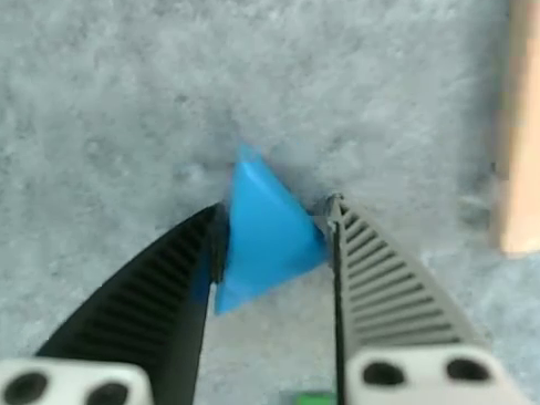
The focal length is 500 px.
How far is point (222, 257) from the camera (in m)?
0.12
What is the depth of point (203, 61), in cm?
10.5
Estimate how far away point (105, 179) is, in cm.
11.9
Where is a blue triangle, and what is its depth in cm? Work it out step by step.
Location: (277, 245)
Opposite edges: (231, 230), (323, 243)
Apparent span = √((323 - 231)² + (243 - 230)²) = 93 px
Actual span ≈ 2.3 cm
Distance from the camera = focal length · actual span / apparent span = 500 · 2.3 / 93 = 12.4 cm
